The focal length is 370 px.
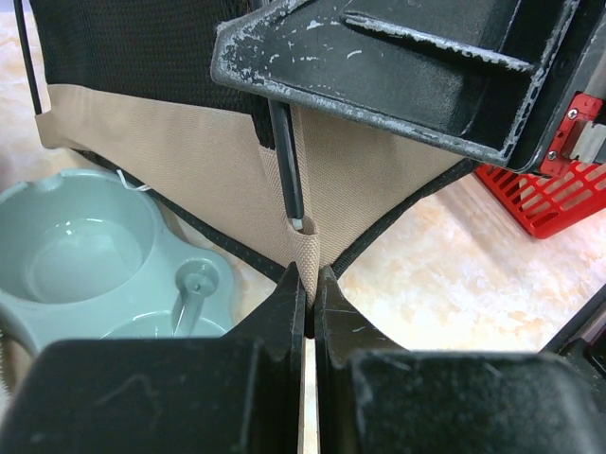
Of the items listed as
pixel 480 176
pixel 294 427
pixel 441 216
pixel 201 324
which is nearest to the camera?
pixel 294 427

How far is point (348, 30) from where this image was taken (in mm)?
92

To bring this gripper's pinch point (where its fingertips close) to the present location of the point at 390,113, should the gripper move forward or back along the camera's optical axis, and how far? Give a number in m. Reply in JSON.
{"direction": "back", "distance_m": 0.050}

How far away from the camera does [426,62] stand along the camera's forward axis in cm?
9.6

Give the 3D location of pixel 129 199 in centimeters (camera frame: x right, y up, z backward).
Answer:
(-16.3, 2.6, -33.6)

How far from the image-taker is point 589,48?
0.08 metres

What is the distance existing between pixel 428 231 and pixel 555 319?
193mm

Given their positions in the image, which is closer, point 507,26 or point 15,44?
point 507,26

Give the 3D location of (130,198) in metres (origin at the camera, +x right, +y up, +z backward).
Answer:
(-0.162, 0.027, -0.335)

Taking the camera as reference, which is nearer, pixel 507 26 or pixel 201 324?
pixel 507 26

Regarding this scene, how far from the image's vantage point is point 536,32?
3.47 inches

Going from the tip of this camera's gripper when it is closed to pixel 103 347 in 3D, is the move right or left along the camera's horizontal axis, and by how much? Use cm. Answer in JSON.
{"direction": "left", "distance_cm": 2.0}

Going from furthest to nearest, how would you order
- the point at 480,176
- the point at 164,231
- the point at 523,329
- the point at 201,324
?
the point at 480,176
the point at 523,329
the point at 164,231
the point at 201,324

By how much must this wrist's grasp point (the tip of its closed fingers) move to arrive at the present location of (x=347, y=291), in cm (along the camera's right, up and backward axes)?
(4.2, -5.0, -24.8)

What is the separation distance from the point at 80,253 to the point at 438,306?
37.3 centimetres

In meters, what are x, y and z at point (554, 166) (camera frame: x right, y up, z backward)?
(0.060, 0.015, -0.090)

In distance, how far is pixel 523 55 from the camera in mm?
91

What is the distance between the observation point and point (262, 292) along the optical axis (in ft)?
1.21

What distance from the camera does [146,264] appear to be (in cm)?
29.3

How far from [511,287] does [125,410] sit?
20.71 inches

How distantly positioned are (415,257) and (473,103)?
0.37 m

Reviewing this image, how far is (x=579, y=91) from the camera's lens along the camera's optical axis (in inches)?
3.25

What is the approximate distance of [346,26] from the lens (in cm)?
9.2

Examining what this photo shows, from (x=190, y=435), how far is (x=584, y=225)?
731mm

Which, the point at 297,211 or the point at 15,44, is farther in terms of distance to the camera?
the point at 15,44

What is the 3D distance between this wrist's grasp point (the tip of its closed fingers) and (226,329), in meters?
0.16

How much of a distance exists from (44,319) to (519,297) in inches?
19.64
